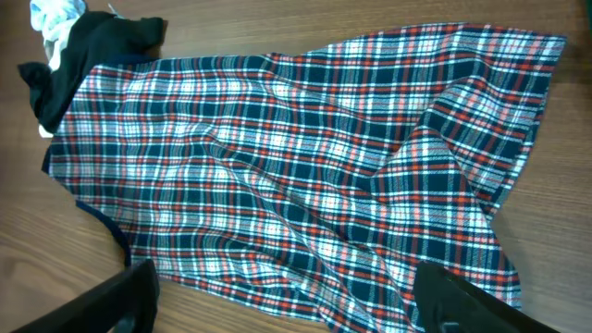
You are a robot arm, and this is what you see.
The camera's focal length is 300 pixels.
(1) How big is the sideways gap from the hand to the plaid garment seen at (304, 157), and which way? Tell me briefly.
Solution: Approximately 0.5 inches right.
(2) What depth does the camera see the plaid garment at? Answer in a sentence.
Solution: I'd estimate 16.0 inches.
